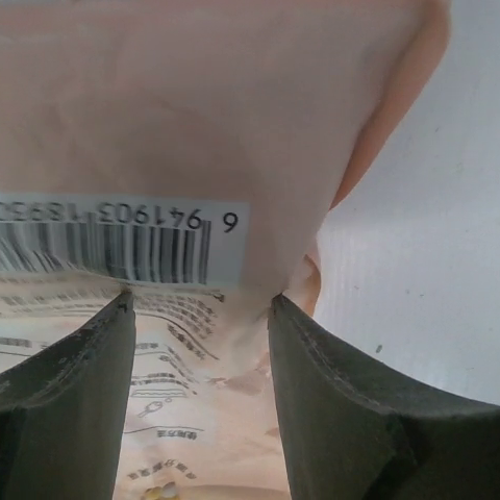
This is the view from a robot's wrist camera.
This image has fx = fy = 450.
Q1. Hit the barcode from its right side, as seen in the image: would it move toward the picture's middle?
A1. no

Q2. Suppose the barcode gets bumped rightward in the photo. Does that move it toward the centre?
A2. yes

